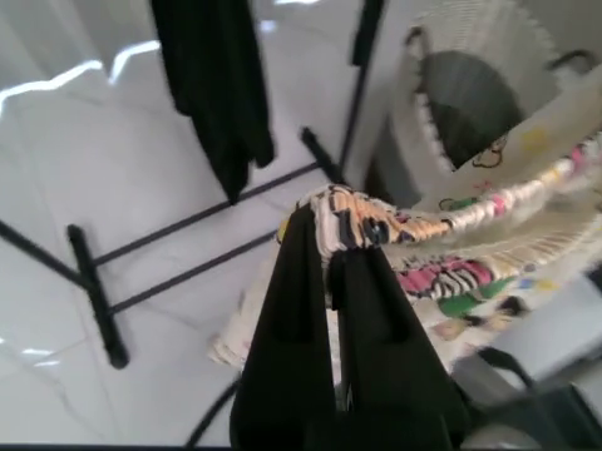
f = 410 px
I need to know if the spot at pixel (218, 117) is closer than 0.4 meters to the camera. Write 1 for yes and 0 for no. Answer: 0
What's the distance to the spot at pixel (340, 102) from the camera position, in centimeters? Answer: 132.4 centimeters, roughly.
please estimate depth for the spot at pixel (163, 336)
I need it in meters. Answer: The camera is 0.976 meters from the spot at pixel (163, 336).
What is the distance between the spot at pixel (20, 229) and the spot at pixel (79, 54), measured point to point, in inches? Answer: My estimate is 22.8 inches.
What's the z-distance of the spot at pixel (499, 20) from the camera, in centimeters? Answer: About 93.0 centimeters from the camera.
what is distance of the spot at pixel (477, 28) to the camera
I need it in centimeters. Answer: Depth: 96.8 centimeters.
